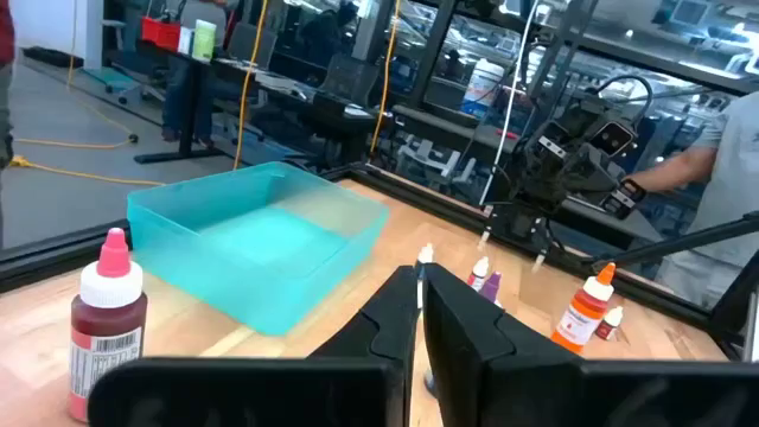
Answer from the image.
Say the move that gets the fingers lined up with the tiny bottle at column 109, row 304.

left by 0.154 m / down by 0.056 m

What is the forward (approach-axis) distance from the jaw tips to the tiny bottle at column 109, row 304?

approximately 0.075 m

